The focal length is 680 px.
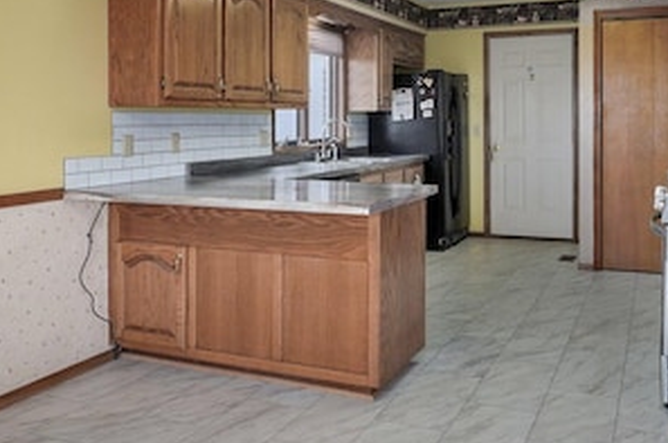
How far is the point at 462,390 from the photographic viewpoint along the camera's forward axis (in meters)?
3.20

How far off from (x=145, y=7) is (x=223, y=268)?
1.37m

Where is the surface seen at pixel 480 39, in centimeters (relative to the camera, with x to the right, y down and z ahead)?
(147, -183, 656)

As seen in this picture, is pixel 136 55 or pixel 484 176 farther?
pixel 484 176

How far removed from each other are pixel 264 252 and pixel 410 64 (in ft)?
12.1

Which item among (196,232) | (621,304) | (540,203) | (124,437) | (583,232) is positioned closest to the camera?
(124,437)

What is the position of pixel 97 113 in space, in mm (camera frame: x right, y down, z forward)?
(-1202, -566, 3524)

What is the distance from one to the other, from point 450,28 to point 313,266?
4.26 meters

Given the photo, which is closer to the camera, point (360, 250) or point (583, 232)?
point (360, 250)

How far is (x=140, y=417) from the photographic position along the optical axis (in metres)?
3.04

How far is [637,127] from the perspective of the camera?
17.0 ft

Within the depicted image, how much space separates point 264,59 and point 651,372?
268 centimetres

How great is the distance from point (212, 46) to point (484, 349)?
85.9 inches

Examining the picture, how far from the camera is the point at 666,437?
8.82ft

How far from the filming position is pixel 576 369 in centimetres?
339

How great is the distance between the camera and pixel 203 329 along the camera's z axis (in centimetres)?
347

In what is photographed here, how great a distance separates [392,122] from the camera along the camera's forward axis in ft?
20.4

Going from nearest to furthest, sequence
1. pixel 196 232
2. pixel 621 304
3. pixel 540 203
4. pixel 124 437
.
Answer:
pixel 124 437, pixel 196 232, pixel 621 304, pixel 540 203

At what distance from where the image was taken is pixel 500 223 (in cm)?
678

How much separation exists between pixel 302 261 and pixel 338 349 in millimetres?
418

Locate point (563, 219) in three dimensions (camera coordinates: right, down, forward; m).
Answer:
(2.21, -0.04, 6.50)

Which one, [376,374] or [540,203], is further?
[540,203]

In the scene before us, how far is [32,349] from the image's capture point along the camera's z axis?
3.30m
